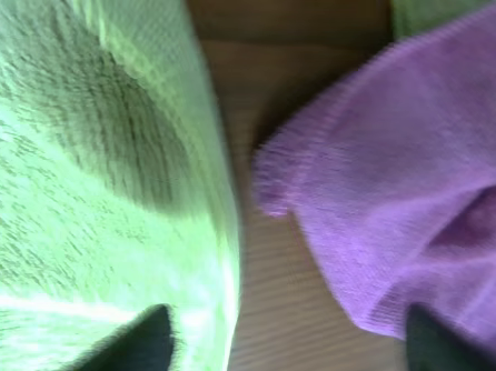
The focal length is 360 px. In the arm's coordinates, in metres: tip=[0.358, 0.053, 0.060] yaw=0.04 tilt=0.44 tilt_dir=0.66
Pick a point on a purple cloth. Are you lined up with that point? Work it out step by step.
Purple cloth: pixel (465, 190)
Spot straight below the gripper: (228, 251)
Offset right in the picture ~ 0.099 m
Offset up in the picture ~ 0.027 m
Picture right, in the arm's axes = (cos(yaw), sin(yaw)) = (cos(0.04), sin(0.04)) = (0.999, 0.040)
Picture up, in the arm's axes = (-sin(yaw), cos(yaw)) = (-0.040, 0.999)
Move = offset right * picture right + offset up * picture up = 0.099 * (0.999, 0.040) + 0.027 * (-0.040, 0.999) = (0.098, 0.031) m
Target = tip + move = (0.358, 0.053) + (0.098, 0.031) = (0.456, 0.084) m
Distance to move = sqrt(0.098**2 + 0.031**2) = 0.103 m
Lined up (within 0.02 m)? 0.103 >= 0.02, so no
